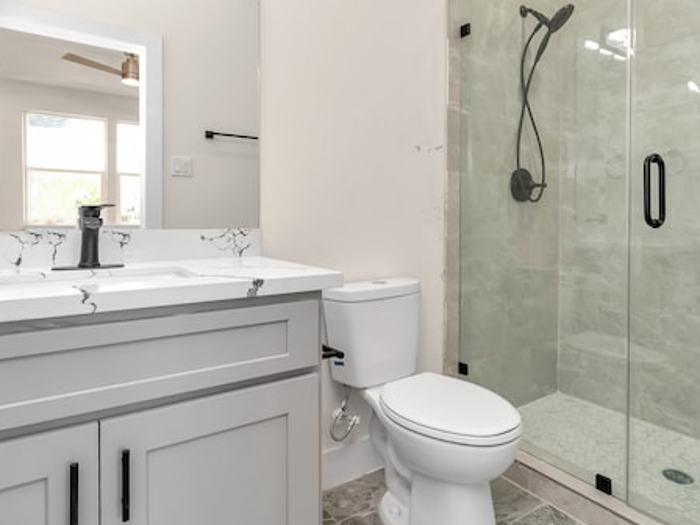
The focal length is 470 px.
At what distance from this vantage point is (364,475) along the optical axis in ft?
5.97

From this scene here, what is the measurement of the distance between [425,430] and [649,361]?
4.31 feet

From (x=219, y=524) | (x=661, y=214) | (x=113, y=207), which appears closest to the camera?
(x=219, y=524)

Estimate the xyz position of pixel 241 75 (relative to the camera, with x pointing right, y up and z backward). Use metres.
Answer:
(-0.34, 0.60, -1.50)

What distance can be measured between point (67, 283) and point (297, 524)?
73cm

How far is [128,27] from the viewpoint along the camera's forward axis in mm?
1355

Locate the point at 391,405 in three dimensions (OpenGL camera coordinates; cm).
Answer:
(12, -41, -136)

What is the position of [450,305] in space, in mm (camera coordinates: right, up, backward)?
(445, -185, -2026)

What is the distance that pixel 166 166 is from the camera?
4.71 feet

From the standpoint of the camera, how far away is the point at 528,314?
2.19 m

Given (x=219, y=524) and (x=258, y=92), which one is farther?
(x=258, y=92)

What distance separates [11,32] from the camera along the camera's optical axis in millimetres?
1219

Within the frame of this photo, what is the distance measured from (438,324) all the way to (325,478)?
0.75 m

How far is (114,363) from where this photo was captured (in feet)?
2.80

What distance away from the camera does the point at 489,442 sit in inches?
45.7

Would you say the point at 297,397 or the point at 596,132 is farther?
the point at 596,132

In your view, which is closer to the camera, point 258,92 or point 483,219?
point 258,92

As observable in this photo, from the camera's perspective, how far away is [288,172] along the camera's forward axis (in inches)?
62.9

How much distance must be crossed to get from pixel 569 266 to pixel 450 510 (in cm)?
139

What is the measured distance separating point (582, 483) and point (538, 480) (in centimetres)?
15

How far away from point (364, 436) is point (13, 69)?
1.59 metres

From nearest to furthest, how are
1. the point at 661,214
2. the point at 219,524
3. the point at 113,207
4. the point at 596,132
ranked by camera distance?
the point at 219,524 → the point at 113,207 → the point at 661,214 → the point at 596,132

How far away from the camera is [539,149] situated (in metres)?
2.12
